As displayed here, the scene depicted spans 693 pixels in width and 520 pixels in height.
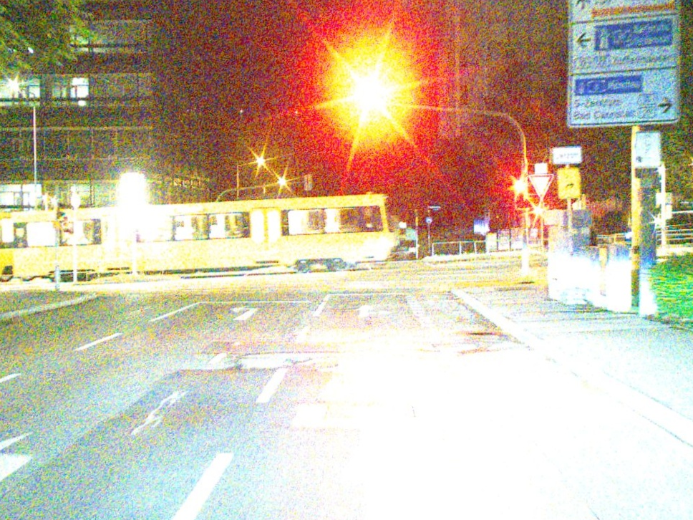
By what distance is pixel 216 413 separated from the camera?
10.5 m

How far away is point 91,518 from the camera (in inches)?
259

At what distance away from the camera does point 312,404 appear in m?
11.0

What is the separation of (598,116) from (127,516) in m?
15.0

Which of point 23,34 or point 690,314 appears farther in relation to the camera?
point 23,34

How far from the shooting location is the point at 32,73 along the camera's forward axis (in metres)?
21.4

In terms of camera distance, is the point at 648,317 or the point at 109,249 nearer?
the point at 648,317

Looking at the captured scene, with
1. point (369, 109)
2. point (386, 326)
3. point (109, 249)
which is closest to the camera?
point (386, 326)

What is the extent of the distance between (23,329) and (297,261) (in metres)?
34.4

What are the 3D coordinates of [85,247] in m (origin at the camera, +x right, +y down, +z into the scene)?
(-12.53, -0.58, 56.69)

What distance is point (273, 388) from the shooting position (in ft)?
40.5

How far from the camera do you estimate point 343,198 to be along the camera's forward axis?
55.1 m

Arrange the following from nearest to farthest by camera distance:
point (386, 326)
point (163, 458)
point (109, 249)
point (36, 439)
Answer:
point (163, 458)
point (36, 439)
point (386, 326)
point (109, 249)

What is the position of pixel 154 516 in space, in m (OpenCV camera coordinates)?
(-1.05, 1.34, 6.46)

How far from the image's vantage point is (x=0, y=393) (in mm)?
12264

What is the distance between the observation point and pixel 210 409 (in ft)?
36.5

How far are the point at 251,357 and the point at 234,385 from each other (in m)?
3.05

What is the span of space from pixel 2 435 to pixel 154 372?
4.23m

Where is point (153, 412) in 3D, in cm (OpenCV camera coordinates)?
(-178, 135, 1085)

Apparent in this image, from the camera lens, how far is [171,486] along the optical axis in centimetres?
740

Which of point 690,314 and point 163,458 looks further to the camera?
point 690,314

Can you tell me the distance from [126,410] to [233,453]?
2.93 metres

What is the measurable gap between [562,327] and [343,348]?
11.8 feet
